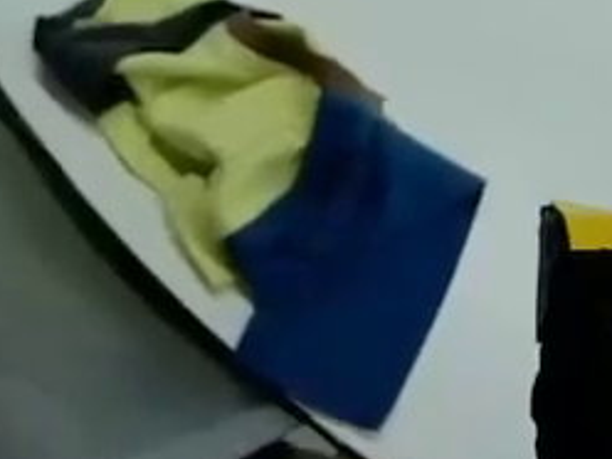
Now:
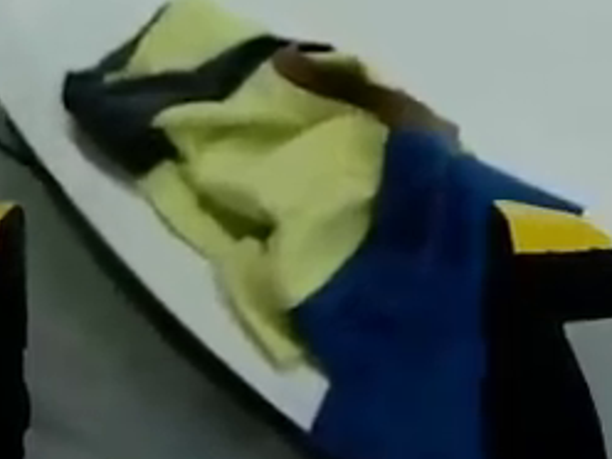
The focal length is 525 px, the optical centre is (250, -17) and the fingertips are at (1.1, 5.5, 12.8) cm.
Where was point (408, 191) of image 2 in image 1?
[333, 146]
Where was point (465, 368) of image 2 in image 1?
[373, 307]
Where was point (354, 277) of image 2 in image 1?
[284, 217]
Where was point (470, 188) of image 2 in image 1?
[390, 152]
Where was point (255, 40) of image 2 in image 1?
[212, 3]
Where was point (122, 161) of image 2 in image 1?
[84, 101]
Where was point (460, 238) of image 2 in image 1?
[379, 192]
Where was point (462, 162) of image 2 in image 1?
[384, 128]
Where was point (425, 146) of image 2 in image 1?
[351, 111]
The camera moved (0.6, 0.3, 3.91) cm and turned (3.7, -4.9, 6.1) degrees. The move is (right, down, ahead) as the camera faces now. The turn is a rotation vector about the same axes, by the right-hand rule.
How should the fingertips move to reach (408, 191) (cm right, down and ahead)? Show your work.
Match in image 1: (333, 146)
Lens distortion: too large to triangulate
Depth by eye ≈ 22.1 cm
Right of the camera ≈ 7.3 cm
Down from the camera ≈ 9.6 cm
Offset = (right, down, depth) - fingertips = (7.3, 9.6, 22.1) - (1.1, 5.5, 12.8) = (6.2, 4.1, 9.3) cm
Is that point where the fingertips would close? no
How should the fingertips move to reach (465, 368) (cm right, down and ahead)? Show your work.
Match in image 1: (373, 307)
Lens distortion: too large to triangulate
Depth by eye ≈ 16.8 cm
Right of the camera ≈ 9.4 cm
Down from the camera ≈ 16.8 cm
Offset = (right, down, depth) - fingertips = (9.4, 16.8, 16.8) - (1.1, 5.5, 12.8) = (8.3, 11.3, 4.0) cm
Is that point where the fingertips would close? no
